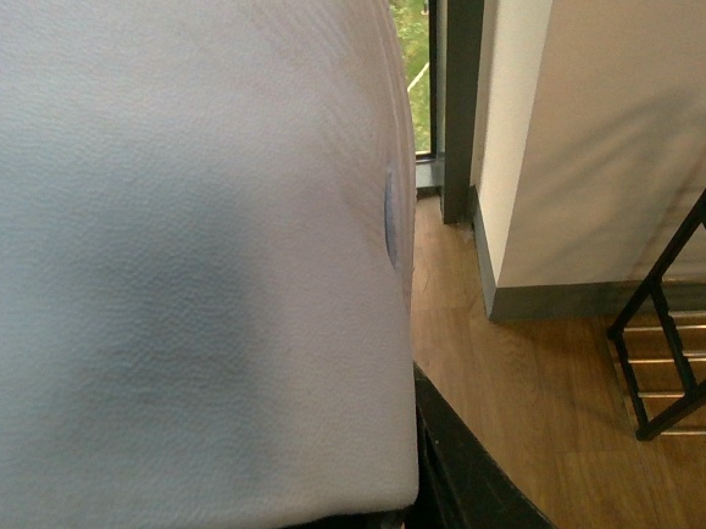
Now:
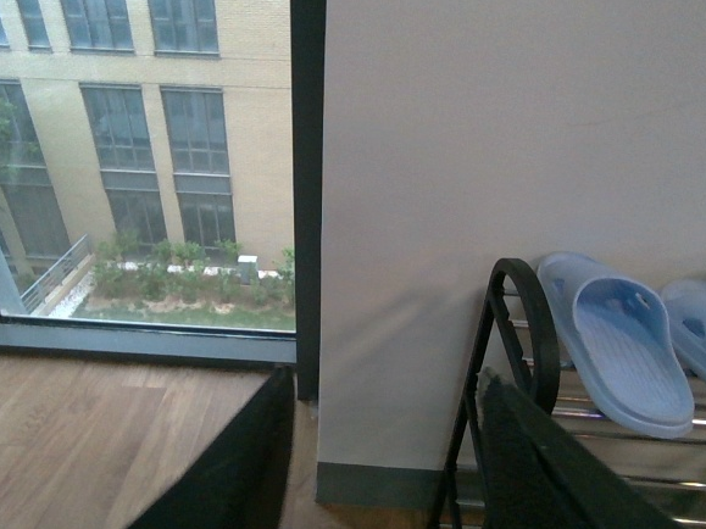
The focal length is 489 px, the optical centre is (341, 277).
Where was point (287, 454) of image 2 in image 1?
on the gripper
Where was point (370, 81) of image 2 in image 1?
out of view
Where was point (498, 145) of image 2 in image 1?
out of view
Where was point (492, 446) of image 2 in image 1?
on the gripper
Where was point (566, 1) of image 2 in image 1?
out of view
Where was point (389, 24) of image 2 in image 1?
out of view
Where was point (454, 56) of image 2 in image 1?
out of view
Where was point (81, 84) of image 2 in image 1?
out of view
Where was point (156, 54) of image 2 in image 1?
out of view
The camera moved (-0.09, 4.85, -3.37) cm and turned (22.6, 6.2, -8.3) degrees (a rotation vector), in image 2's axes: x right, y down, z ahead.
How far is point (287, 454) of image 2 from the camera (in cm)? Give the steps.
Match in image 1: it moves with the camera, so can't triangulate
Depth ≈ 9.2 cm
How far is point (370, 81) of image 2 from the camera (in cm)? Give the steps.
Match in image 1: out of view, so can't triangulate
Depth ≈ 45.4 cm
